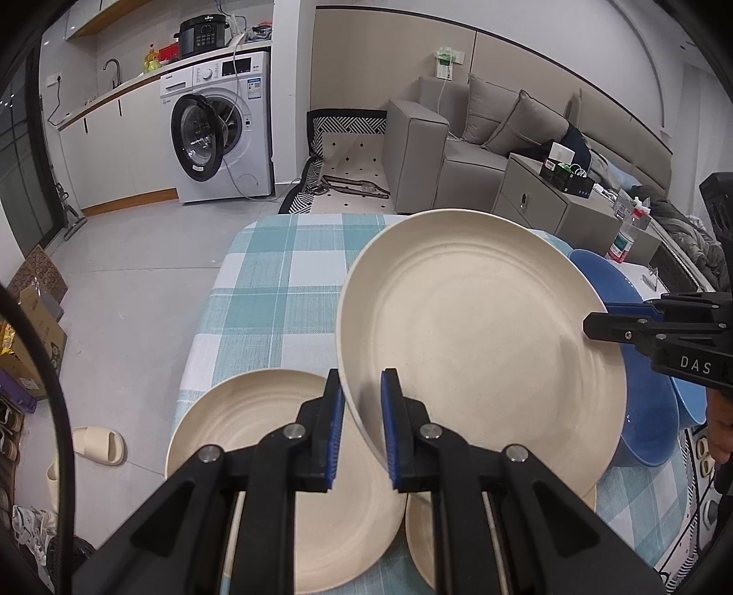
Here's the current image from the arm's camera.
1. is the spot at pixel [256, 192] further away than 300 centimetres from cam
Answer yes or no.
No
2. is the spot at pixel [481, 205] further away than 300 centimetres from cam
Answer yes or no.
No
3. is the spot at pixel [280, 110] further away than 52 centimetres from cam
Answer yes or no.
Yes
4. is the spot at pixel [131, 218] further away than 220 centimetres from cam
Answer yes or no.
No
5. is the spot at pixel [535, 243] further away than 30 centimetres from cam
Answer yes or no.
No
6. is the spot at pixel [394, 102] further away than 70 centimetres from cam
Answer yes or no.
Yes
